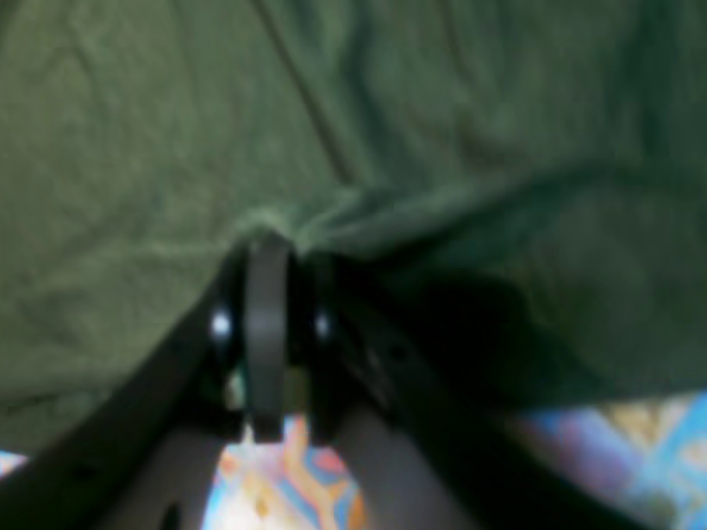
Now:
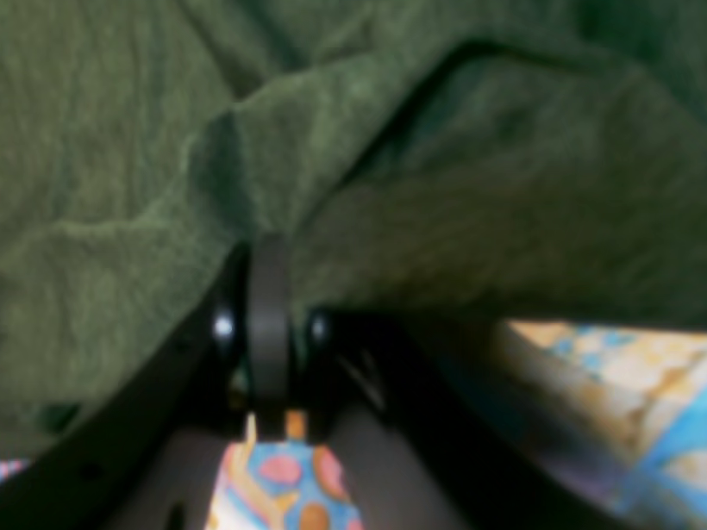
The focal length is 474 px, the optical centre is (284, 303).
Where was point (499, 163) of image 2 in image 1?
[550, 204]
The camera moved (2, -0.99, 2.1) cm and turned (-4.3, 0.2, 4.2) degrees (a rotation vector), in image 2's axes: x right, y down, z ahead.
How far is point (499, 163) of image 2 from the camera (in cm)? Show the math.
Match in image 1: (550, 204)
Lens distortion: small
With the camera's turn undone = (550, 204) rotated by (4.3, -0.2, -4.2) degrees = (544, 147)
Parallax in x = 544 − 499 = 45 px
Pixels from centre = 544 − 284 = 260 px
Depth = (focal length × move right − pixels from centre × move ahead) / parallax = (474 × 2 − 260 × 2.1) / 45 = (948 − 546) / 45 = 402 / 45 = 8.9 cm
